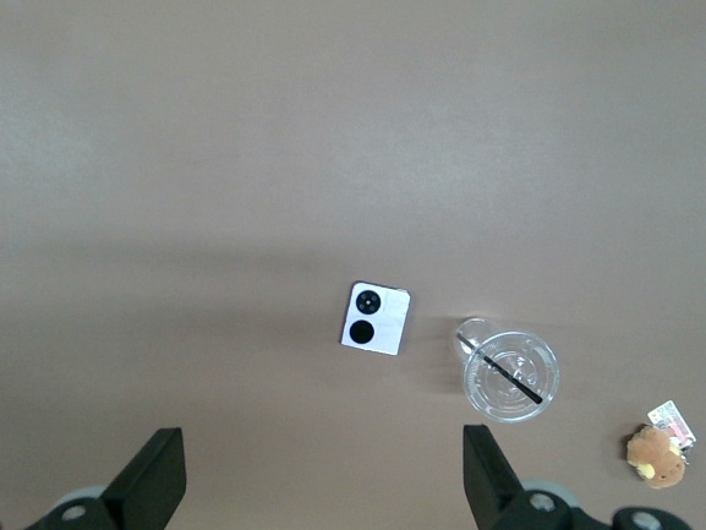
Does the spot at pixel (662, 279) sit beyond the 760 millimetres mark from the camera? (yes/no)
No
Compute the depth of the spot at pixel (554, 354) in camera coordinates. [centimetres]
About 61.9 centimetres.
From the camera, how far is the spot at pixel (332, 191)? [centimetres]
About 59.5 centimetres from the camera.
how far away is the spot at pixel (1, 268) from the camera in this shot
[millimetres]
Roughly 614 millimetres.
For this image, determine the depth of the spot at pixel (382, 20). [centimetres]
Maybe 56.5 centimetres.
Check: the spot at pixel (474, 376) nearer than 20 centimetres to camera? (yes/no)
No
